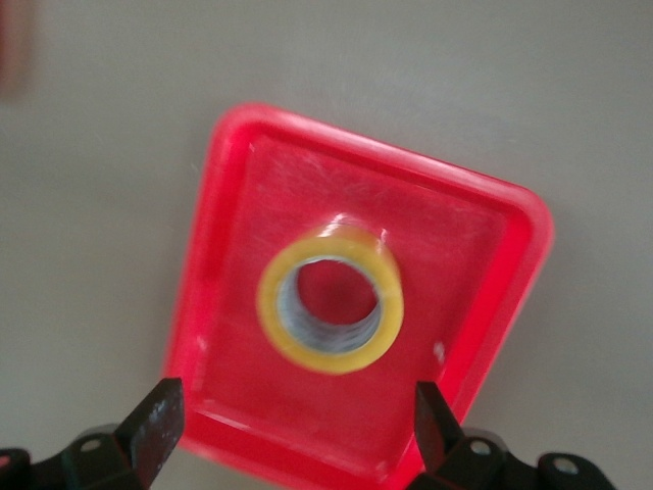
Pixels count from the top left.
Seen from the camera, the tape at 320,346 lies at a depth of 32.3 cm.
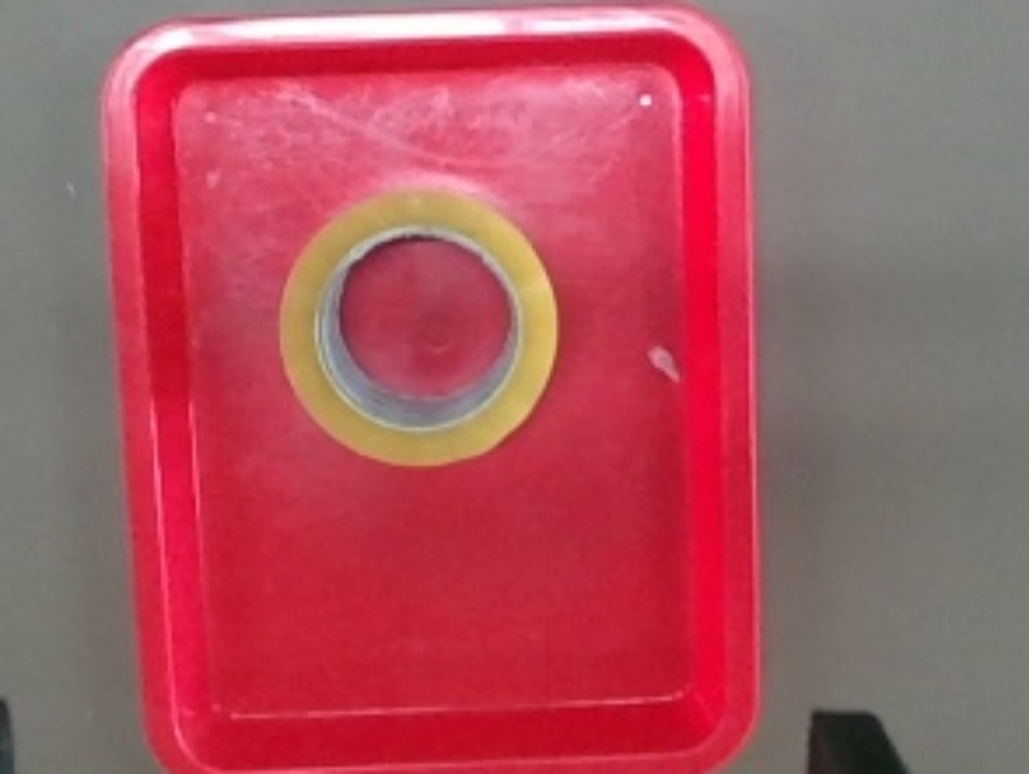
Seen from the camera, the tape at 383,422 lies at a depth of 54.7 cm.
